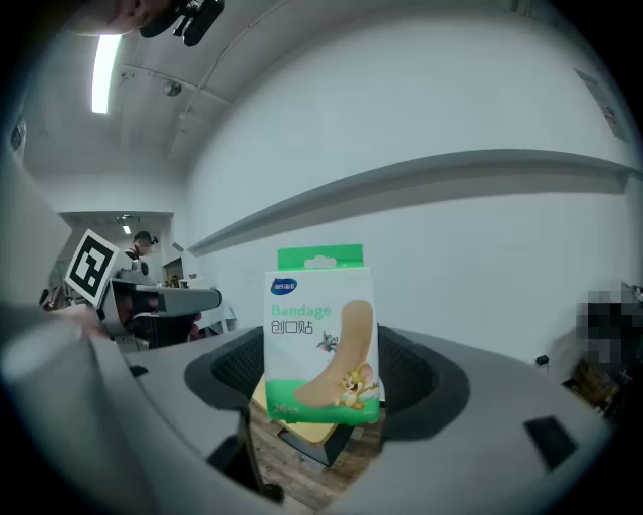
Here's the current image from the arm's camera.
Which sits closer to the camera, the point at [332, 375] or the point at [300, 116], in this frame? Return JSON.

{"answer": "point at [332, 375]"}

So how far away from us is the point at [252, 340] in this picture? (Unit: meters) Return JSON.

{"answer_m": 0.073}

Tell me if the point at [359, 286] is nearer to the camera than 0.046 m. Return JSON.

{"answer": false}

What's the camera depth reading for the point at [285, 123]? (Unit: meters) Return JSON.

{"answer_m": 0.814}

The point at [359, 286] and the point at [300, 116]: distance? (Unit: meters) Return JSON.

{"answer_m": 1.124}

